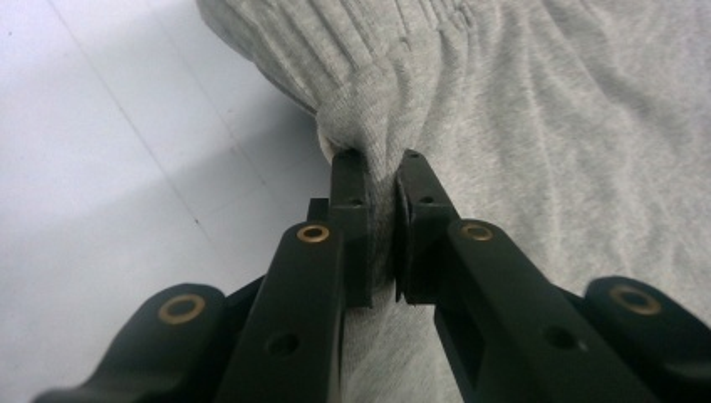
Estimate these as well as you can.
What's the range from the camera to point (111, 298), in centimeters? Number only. 13.0
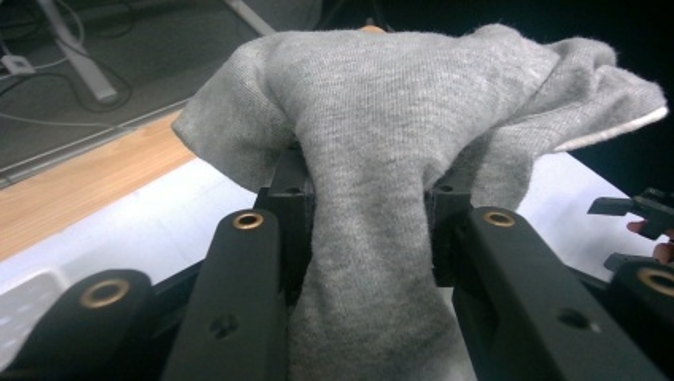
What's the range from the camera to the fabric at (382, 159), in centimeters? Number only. 8.1
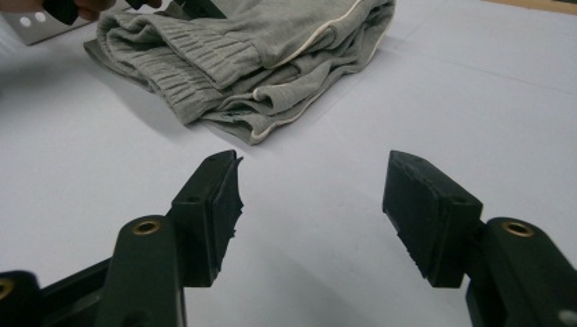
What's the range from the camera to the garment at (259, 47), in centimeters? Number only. 21.3
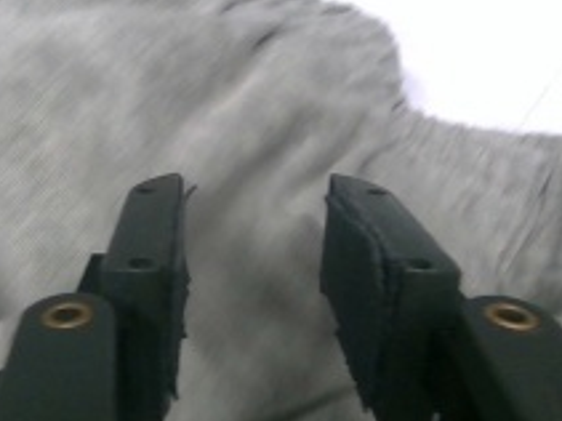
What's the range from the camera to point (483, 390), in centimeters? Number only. 6.6
